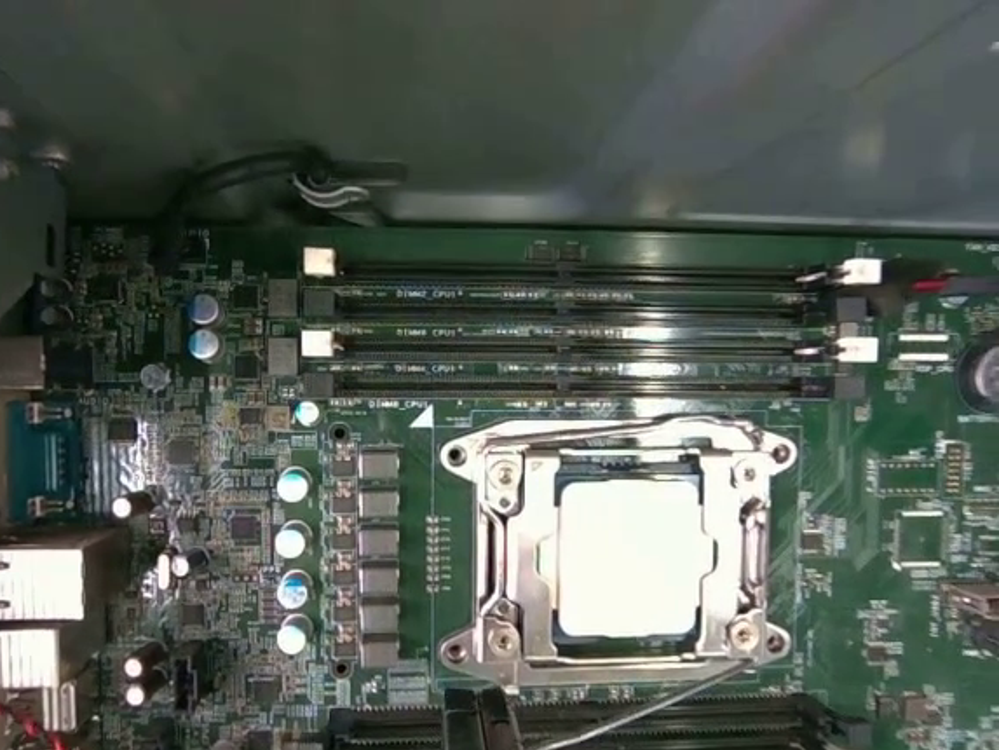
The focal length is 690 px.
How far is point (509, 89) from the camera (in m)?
0.116
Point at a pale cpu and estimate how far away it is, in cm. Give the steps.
Location: (632, 555)
Endpoints: (633, 478), (633, 637)
Span in pixels = 637 - 478 = 159 px
Actual span: about 4.4 cm
Distance = focal length * actual span / span in pixels = 690 * 4.4 / 159 = 19.1 cm
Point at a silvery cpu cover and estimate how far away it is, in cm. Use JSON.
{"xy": [502, 543], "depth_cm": 18.9}
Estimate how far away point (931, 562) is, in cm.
20.4
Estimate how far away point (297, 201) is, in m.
0.174
